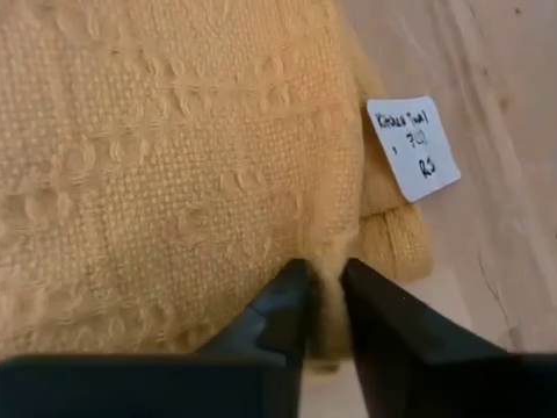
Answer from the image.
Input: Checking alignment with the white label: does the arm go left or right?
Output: right
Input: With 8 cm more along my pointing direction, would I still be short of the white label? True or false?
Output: false
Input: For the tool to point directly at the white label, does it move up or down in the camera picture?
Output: up
